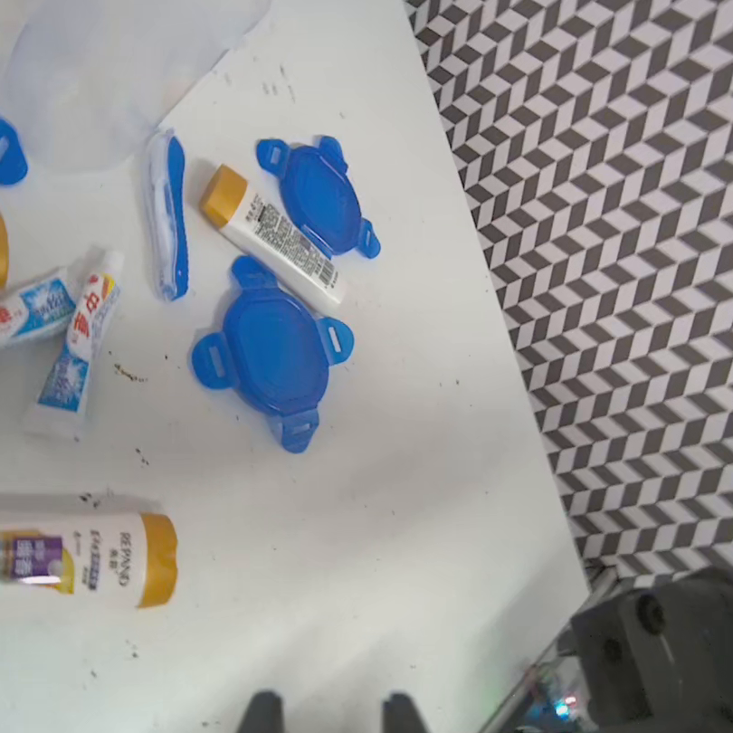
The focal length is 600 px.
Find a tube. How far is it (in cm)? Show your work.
Position in the image: (60, 410)
Opposite edges: (51, 434), (100, 254)
Apparent span = √((100 - 51)² + (434 - 254)²) = 187 px
True span ≈ 10.0 cm
Depth = focal length × true span / apparent span = 600 × 10.0 / 187 = 32.1 cm
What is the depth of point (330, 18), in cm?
61.2
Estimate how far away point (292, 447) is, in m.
0.415
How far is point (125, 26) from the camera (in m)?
0.270
